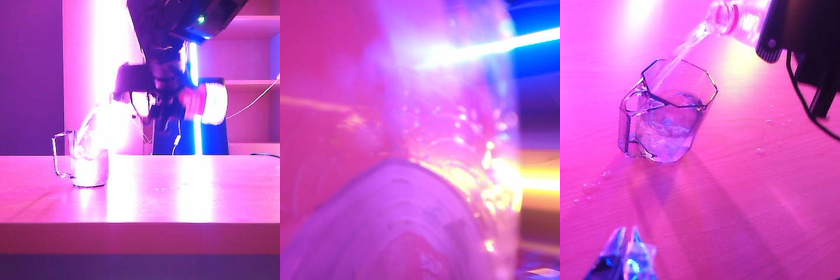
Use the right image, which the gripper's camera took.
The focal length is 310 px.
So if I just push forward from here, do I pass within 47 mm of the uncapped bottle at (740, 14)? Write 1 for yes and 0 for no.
0
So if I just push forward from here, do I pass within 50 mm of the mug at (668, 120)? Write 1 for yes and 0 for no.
0
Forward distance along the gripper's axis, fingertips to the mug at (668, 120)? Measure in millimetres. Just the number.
205
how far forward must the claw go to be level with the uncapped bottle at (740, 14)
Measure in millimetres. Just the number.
261
